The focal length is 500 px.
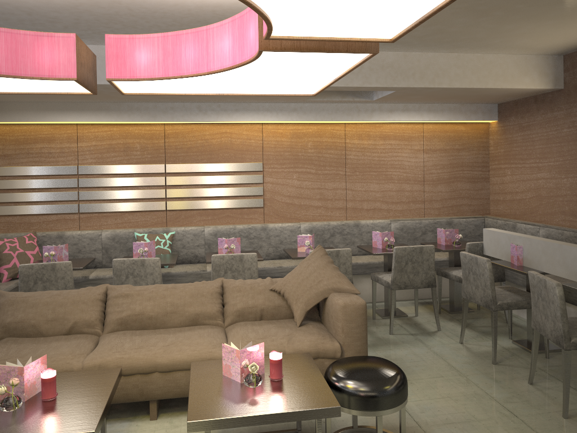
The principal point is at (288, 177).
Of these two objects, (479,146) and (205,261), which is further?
(479,146)

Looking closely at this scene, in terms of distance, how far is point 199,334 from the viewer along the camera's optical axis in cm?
320

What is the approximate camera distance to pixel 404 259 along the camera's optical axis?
170 inches

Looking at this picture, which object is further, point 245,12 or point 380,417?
point 380,417

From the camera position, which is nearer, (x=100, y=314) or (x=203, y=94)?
(x=203, y=94)

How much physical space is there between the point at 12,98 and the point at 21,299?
238 cm

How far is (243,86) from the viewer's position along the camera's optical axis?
274cm

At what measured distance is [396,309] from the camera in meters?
5.02

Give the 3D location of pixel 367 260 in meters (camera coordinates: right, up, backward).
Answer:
(0.84, -0.89, -5.35)

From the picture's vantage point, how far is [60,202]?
527 cm

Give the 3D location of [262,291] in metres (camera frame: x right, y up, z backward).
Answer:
(-0.18, -0.79, -3.47)

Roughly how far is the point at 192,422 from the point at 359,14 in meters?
1.72

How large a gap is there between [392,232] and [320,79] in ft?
9.04

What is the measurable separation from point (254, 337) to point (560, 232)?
3.20m

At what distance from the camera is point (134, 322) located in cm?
328

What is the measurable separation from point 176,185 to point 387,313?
2.59 m

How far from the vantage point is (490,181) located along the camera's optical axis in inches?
239

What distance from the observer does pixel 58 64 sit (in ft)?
7.83

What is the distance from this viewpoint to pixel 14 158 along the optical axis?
5.19m

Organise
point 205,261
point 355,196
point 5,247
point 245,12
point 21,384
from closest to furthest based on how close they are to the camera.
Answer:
point 245,12 < point 21,384 < point 5,247 < point 205,261 < point 355,196

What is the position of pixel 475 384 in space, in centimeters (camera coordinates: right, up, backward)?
(124, -137, -330)

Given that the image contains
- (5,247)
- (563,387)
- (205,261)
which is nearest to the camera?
(563,387)

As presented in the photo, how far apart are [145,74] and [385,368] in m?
1.88
